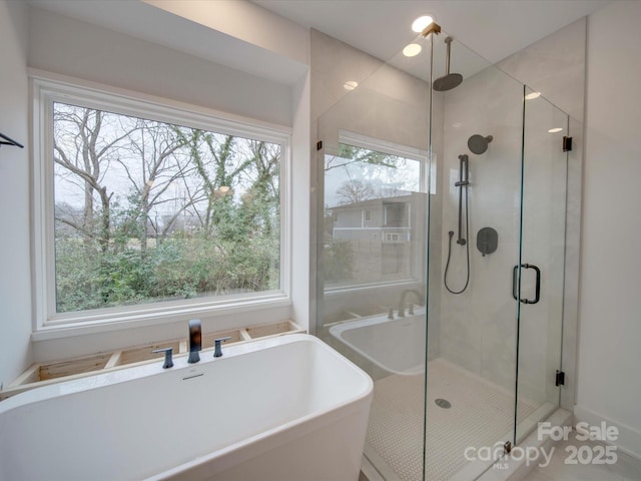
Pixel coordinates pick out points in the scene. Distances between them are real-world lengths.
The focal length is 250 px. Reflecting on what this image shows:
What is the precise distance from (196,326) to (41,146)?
55.4 inches

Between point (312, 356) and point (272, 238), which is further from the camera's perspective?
point (272, 238)

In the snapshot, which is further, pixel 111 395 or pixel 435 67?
pixel 435 67

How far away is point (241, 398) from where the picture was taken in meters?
1.59

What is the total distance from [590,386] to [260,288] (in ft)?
8.38

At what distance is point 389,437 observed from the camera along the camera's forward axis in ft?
5.42

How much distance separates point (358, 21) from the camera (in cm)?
182

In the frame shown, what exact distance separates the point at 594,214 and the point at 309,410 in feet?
7.80

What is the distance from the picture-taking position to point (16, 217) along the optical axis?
4.32 feet

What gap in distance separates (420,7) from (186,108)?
1.75 meters

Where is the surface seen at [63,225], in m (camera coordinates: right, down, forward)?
(-1.62, -0.09, 1.58)

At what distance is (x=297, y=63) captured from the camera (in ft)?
6.13

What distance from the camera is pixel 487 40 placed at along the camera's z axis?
2.00 meters

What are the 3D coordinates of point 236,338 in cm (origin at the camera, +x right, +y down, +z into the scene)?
(-66, 77, 196)

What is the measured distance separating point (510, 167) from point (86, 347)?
10.7ft

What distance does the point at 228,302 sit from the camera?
2.00m

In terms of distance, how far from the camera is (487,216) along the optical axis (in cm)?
218

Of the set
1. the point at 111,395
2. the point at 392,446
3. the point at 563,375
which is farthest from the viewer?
the point at 563,375

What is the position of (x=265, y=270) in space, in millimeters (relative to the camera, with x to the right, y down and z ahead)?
(-485, 263, 2223)

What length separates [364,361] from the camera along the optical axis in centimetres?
197

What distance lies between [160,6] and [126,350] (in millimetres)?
2083

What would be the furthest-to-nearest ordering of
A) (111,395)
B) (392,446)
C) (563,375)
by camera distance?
1. (563,375)
2. (392,446)
3. (111,395)

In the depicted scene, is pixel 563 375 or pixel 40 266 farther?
pixel 563 375
